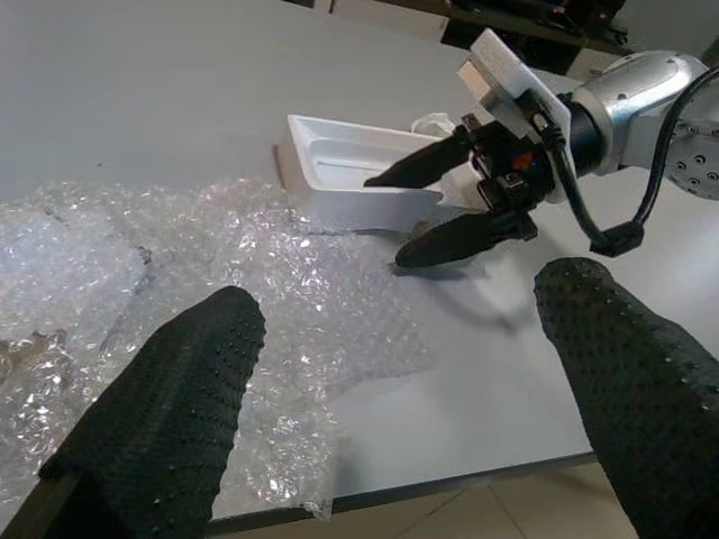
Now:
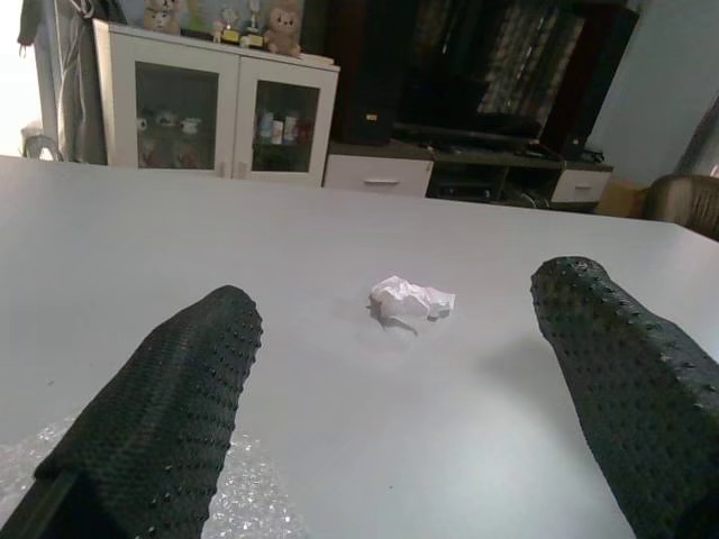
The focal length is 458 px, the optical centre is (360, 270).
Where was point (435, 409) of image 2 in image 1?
hidden
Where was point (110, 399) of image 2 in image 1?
on the gripper
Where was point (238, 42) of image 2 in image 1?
out of view
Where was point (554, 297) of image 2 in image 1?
on the gripper
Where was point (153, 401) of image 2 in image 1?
on the gripper
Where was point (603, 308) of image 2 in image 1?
on the gripper
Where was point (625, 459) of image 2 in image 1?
on the gripper
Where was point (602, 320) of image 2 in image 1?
on the gripper
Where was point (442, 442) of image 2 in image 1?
[484, 272]
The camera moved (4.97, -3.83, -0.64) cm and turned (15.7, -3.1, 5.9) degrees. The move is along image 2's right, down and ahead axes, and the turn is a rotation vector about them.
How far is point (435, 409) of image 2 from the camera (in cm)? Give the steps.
Same point in image 1: hidden, so can't triangulate
Depth by eye ≈ 32.4 cm
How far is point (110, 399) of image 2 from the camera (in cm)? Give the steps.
Same point in image 1: it moves with the camera, so can't triangulate
Depth by eye ≈ 6.2 cm
